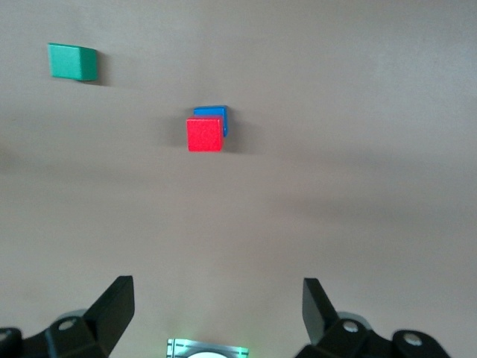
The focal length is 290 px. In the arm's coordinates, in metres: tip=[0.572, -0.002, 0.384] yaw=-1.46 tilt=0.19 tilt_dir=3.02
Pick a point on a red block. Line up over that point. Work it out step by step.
Red block: at (205, 134)
Going straight down, the gripper lands at: (241, 151)
Gap right in the image: about -0.049 m
Gap up in the image: about 0.045 m
Image right, in the arm's axes = (cos(yaw), sin(yaw)) = (cos(-1.46), sin(-1.46)) = (0.111, -0.994)
Image up, in the arm's axes = (-sin(yaw), cos(yaw)) = (0.994, 0.111)
Move = gap right * image right + gap up * image up = -0.049 * (0.111, -0.994) + 0.045 * (0.994, 0.111) = (0.039, 0.054) m
Goal = tip + move = (0.572, -0.002) + (0.039, 0.054) = (0.611, 0.052) m
Length of the move = sqrt(0.039^2 + 0.054^2) = 0.067 m
Lined up before the move (within 0.02 m)? 0.067 >= 0.02, so no
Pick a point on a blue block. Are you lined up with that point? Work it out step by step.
Blue block: at (214, 112)
Going straight down, the gripper lands at: (241, 151)
Gap right in the image: about -0.041 m
Gap up in the image: about 0.073 m
Image right, in the arm's axes = (cos(yaw), sin(yaw)) = (cos(-1.46), sin(-1.46)) = (0.111, -0.994)
Image up, in the arm's axes = (-sin(yaw), cos(yaw)) = (0.994, 0.111)
Move = gap right * image right + gap up * image up = -0.041 * (0.111, -0.994) + 0.073 * (0.994, 0.111) = (0.068, 0.049) m
Goal = tip + move = (0.572, -0.002) + (0.068, 0.049) = (0.640, 0.047) m
Length of the move = sqrt(0.068^2 + 0.049^2) = 0.084 m
Lined up (within 0.02 m)? 0.084 >= 0.02, so no
